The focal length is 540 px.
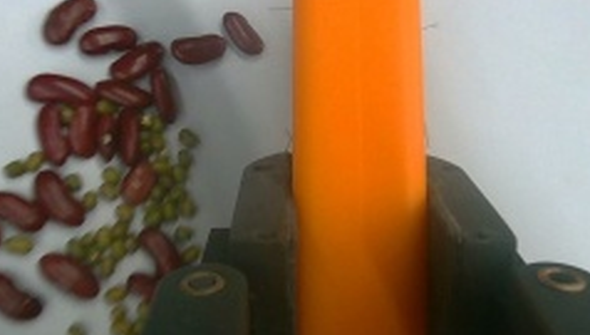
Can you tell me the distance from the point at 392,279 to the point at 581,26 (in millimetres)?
205

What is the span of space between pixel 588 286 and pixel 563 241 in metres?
0.150

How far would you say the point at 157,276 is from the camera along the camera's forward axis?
5.74 inches

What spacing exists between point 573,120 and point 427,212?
16.6 centimetres

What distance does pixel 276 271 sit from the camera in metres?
0.075

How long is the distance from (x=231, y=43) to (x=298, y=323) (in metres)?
0.111

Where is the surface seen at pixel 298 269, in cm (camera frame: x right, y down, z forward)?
(0.1, 1.6, 8.4)

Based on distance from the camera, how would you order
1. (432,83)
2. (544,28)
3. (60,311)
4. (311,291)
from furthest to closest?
1. (544,28)
2. (432,83)
3. (60,311)
4. (311,291)

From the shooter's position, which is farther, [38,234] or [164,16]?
[164,16]

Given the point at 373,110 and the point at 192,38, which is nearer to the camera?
the point at 373,110

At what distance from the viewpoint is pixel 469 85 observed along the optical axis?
0.204 m

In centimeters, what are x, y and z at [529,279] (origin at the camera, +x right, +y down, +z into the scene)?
(3.2, 1.5, 7.1)

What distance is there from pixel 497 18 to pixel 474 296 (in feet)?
0.565

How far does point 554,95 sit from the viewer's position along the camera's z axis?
22.0 centimetres

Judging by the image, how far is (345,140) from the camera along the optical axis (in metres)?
0.084

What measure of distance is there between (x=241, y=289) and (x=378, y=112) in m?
0.035

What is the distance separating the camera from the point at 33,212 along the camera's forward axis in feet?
0.451

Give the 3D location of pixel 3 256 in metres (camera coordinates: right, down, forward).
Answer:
(-0.072, 0.022, 0.134)

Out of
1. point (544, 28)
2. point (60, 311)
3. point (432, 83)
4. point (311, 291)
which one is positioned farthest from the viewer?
point (544, 28)

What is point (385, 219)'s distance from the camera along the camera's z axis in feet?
0.271

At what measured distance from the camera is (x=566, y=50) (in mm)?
229

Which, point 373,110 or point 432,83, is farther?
point 432,83

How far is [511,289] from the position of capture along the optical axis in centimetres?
7.2
